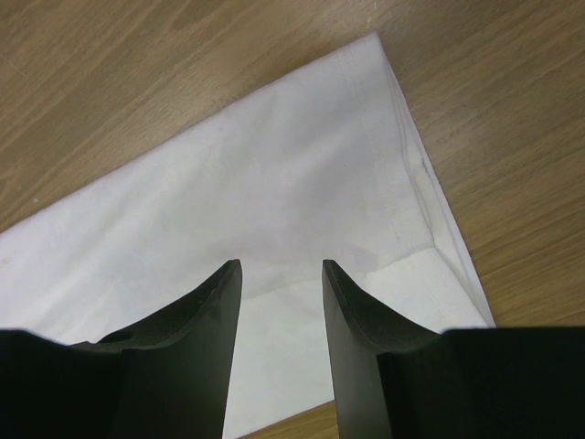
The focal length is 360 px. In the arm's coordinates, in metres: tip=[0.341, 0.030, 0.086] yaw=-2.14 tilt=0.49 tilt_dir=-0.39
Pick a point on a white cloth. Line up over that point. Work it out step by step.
White cloth: pixel (309, 173)
Where the gripper would land: (295, 210)
Offset right in the image ≈ 0.008 m
Offset up in the image ≈ 0.023 m
Image right, in the arm's axes = (cos(yaw), sin(yaw)) = (cos(-2.14), sin(-2.14)) = (-0.539, -0.842)
Image up, in the arm's axes = (-sin(yaw), cos(yaw)) = (0.842, -0.539)
Move = offset right * image right + offset up * image up = 0.008 * (-0.539, -0.842) + 0.023 * (0.842, -0.539) = (0.015, -0.019) m
Target = tip + move = (0.341, 0.030) + (0.015, -0.019) = (0.356, 0.011) m
Length of the move = sqrt(0.015^2 + (-0.019)^2) = 0.024 m
Lined up already (within 0.02 m)? 0.024 >= 0.02, so no
